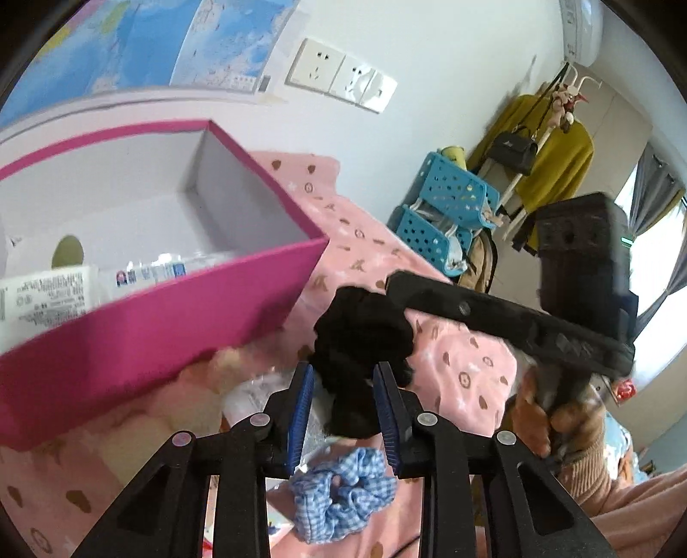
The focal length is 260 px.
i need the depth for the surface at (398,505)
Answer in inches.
Around 6.4 inches
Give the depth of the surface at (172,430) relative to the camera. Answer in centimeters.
Around 10.2 centimeters
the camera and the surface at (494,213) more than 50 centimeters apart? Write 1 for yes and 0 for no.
1
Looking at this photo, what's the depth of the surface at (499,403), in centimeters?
Around 29.4 centimeters
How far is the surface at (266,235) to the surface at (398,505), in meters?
Around 0.251 meters
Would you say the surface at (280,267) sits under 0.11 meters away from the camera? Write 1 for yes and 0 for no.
0
